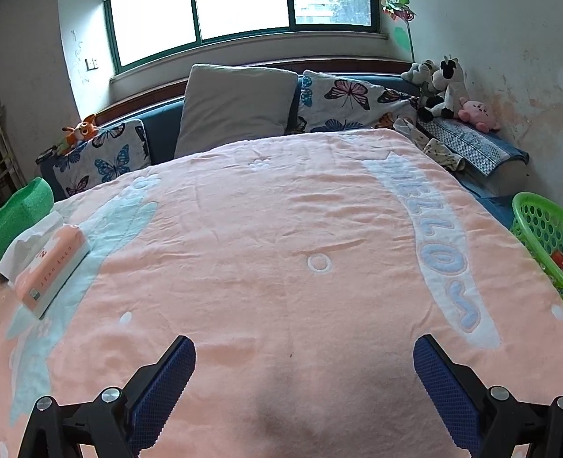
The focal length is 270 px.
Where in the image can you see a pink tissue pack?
[53, 272]

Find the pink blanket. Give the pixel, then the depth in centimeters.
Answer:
(281,226), 34.0 centimeters

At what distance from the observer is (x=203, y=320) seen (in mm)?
244

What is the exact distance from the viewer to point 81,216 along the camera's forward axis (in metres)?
0.472

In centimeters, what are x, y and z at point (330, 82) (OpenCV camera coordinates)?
(20.9, -67.9, 111.5)

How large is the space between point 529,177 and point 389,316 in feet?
3.809

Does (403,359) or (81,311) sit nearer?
(403,359)

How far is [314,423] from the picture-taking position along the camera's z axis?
15.8 centimetres

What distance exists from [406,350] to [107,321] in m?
0.316

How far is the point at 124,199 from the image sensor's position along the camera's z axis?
0.479m

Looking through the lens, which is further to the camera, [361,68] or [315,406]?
[361,68]

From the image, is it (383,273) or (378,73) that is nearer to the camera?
(383,273)

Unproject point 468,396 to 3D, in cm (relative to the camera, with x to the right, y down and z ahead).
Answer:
(5.5, 4.8, 5.5)

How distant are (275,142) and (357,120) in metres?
0.733

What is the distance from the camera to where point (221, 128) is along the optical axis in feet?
3.624

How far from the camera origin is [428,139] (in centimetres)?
110.1

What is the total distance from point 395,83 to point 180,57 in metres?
1.404

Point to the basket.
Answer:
(537,226)

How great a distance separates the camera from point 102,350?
223mm

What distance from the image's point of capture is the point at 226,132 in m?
1.106
